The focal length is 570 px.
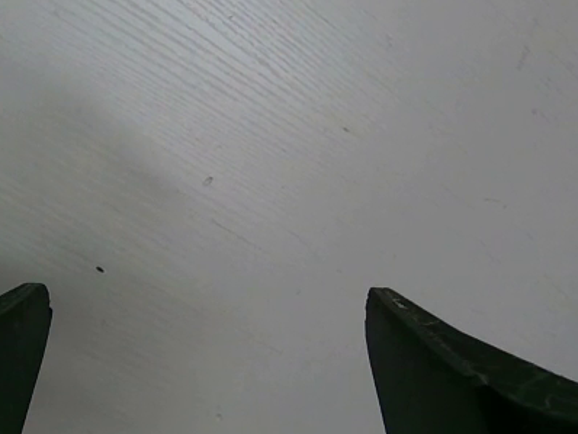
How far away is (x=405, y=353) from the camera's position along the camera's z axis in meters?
0.117

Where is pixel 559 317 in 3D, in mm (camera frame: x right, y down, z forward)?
(166, 62, 369)

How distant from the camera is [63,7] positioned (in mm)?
233

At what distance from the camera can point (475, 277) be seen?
339mm

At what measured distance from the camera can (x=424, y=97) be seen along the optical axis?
1.003 ft

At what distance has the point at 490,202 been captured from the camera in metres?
0.333

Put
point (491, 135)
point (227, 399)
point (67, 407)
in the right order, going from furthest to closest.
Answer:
point (491, 135)
point (227, 399)
point (67, 407)

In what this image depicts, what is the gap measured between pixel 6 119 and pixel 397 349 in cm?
19.2

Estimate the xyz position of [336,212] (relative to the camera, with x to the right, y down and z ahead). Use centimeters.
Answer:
(2.4, -0.2, 29.8)

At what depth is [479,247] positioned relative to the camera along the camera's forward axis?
33.6 centimetres

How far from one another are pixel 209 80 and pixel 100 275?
0.103 metres

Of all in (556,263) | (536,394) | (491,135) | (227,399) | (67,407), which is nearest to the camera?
(536,394)

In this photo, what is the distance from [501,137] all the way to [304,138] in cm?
11.8

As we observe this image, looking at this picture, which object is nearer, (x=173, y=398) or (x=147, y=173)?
(x=147, y=173)

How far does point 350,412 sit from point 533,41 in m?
0.227

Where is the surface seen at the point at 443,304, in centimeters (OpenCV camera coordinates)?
(8.7, 5.0, 33.4)

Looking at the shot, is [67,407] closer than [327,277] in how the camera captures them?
Yes

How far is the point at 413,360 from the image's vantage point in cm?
11.3

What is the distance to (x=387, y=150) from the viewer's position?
0.993ft

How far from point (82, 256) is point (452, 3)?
0.223 m

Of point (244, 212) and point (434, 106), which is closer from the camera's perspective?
point (244, 212)

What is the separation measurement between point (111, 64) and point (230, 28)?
57 mm

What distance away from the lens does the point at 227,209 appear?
27.5 centimetres
